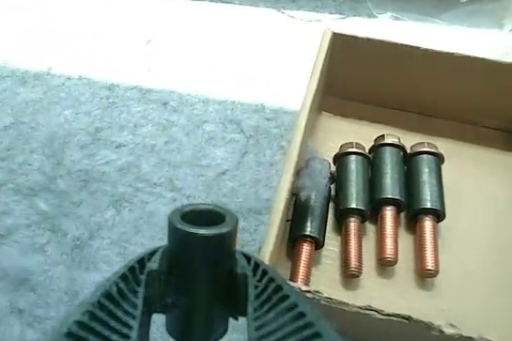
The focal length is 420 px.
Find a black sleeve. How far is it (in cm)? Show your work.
Location: (202, 276)
Edge pixels: (161, 274), (238, 274)
Apparent span = 238 - 161 = 77 px
Real span ≈ 2.1 cm
Distance from the camera = focal length · real span / apparent span = 420 · 2.1 / 77 = 11.5 cm
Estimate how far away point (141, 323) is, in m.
0.10
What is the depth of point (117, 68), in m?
0.30
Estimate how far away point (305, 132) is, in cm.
20.7
